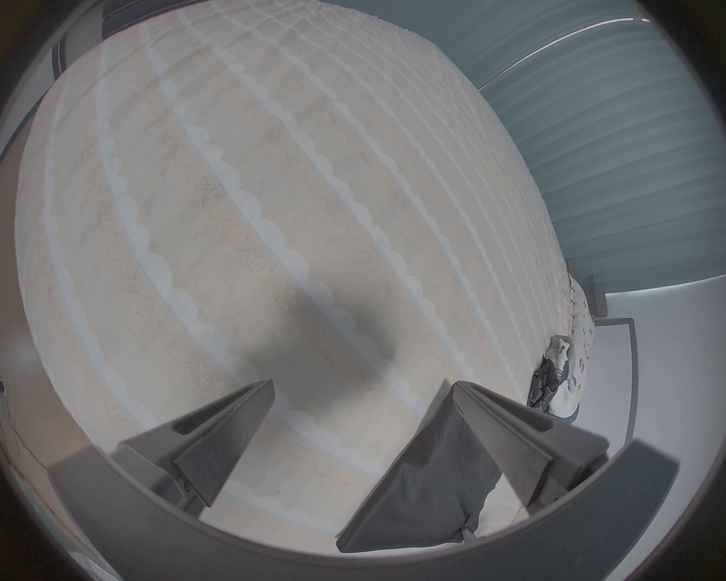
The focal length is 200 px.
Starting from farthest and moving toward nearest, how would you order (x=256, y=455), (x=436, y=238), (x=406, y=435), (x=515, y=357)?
1. (x=515, y=357)
2. (x=436, y=238)
3. (x=406, y=435)
4. (x=256, y=455)

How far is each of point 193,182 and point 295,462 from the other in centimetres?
22.3

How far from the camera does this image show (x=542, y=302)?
43.5cm

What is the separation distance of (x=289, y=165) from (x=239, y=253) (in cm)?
8.5

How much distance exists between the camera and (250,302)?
0.120 metres

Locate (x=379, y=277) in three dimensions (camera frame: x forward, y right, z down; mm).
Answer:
(172, 15, -11)

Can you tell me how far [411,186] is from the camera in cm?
20.7

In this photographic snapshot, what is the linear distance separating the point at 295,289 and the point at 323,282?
2.2cm

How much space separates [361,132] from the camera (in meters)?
0.182

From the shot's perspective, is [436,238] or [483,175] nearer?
[436,238]

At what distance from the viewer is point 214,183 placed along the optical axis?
4.38 inches

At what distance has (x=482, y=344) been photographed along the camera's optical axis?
244mm

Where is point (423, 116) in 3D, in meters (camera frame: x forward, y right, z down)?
(0.252, 0.102, -0.290)

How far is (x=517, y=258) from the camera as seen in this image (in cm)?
35.2

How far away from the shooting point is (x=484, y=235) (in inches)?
11.00

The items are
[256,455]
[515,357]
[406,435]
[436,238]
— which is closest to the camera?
[256,455]

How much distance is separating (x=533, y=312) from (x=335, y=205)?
50.6 cm

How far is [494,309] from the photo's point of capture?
0.270 m

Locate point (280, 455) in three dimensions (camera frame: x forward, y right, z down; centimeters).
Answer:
(11.2, -6.1, 12.3)

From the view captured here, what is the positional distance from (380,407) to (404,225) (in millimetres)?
177

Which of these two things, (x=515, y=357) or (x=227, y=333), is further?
(x=515, y=357)

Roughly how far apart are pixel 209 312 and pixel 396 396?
166 millimetres

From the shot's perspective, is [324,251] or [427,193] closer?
[324,251]
